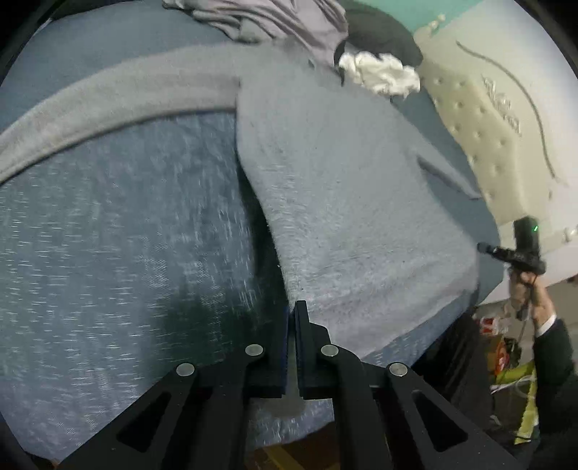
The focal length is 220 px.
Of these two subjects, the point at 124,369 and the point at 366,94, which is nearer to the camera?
the point at 124,369

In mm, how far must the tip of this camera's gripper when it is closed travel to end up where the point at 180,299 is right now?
97

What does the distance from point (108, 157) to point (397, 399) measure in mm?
284

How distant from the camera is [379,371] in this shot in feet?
0.222

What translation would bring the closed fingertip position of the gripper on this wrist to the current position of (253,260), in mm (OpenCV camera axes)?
(-33, -21, 69)

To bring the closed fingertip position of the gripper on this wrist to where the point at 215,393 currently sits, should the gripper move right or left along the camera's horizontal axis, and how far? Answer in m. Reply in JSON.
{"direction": "left", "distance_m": 0.023}

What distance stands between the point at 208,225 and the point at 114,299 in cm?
10.9

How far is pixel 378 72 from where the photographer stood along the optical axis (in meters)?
0.451

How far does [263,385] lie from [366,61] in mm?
720

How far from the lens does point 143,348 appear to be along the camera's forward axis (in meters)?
0.138

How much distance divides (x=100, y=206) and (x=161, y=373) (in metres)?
0.157

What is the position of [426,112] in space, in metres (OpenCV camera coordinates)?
(0.631, -0.614, 0.746)

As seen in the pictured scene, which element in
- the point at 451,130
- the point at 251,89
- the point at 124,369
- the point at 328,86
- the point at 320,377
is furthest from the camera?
the point at 451,130

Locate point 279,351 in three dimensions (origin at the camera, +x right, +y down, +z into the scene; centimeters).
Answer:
(-0.4, 4.0, 7.7)

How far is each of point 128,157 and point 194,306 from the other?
0.166 metres

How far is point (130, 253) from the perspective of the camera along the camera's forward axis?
15.4 centimetres

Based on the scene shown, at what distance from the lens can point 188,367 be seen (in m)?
0.065

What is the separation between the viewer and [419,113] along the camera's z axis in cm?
68.8

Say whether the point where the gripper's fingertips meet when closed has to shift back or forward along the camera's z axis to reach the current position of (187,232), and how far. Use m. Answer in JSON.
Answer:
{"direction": "forward", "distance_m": 0.052}

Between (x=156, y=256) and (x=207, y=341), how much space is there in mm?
83

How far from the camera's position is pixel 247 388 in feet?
0.204

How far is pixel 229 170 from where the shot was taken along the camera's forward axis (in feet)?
0.717

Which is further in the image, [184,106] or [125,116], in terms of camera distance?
[184,106]

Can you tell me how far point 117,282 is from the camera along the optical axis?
0.468ft

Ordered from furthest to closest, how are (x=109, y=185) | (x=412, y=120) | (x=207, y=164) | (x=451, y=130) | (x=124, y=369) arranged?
(x=451, y=130) > (x=412, y=120) > (x=207, y=164) > (x=109, y=185) > (x=124, y=369)

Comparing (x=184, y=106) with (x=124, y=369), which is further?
(x=184, y=106)

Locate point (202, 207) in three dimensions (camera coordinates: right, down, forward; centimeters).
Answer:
(-8.2, -3.5, 19.5)
